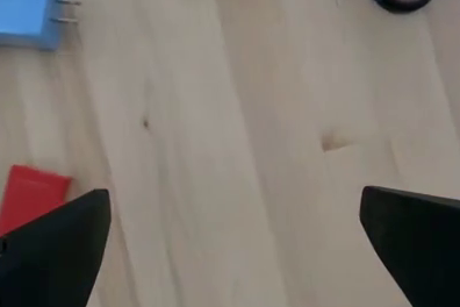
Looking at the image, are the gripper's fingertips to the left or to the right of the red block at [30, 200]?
Right.

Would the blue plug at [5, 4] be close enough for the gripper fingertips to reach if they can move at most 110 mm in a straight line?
No.

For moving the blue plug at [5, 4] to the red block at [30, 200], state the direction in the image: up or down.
Down.

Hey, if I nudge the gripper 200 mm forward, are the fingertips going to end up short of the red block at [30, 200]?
No.

